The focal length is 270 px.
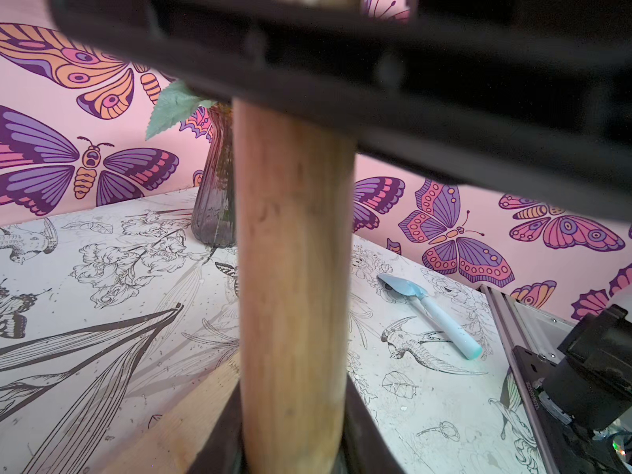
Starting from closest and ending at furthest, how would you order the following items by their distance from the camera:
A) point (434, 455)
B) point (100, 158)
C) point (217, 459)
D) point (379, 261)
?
point (217, 459), point (434, 455), point (100, 158), point (379, 261)

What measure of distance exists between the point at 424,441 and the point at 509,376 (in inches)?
8.61

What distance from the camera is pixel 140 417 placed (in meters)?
0.218

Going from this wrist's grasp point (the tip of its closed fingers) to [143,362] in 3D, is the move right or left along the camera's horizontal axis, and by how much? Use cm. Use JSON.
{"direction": "left", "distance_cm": 16.6}

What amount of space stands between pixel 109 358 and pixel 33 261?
18.7cm

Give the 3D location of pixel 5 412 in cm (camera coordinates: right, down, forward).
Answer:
(-23.9, 12.8, 18.9)

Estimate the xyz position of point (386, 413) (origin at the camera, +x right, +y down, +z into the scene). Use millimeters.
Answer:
(75, 180, 300)

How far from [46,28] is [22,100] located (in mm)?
100

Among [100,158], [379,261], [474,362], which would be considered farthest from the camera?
[379,261]

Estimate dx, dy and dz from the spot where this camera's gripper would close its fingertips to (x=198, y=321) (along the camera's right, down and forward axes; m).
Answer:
(-0.138, 0.049, 0.223)

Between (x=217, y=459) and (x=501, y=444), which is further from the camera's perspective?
(x=501, y=444)

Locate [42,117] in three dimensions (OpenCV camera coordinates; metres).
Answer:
(-0.412, -0.168, 0.366)

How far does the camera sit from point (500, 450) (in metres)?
0.310

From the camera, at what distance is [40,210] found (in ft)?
1.337

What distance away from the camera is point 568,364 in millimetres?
359

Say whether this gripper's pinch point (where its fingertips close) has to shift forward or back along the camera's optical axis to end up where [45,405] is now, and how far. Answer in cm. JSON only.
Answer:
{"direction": "forward", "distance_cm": 10.5}

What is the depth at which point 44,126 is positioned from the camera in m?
0.372

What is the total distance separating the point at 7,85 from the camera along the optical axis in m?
0.321

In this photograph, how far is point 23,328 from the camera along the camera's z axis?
0.244m

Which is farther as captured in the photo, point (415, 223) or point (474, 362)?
point (415, 223)

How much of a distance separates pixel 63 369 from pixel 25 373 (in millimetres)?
25

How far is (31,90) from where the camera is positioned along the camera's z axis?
13.58 inches

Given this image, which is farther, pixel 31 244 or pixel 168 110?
pixel 31 244

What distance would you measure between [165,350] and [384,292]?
37.6 centimetres

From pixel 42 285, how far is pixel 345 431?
0.395 m

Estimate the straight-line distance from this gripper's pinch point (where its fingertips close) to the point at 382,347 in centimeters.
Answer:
32.2

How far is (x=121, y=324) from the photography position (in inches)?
11.10
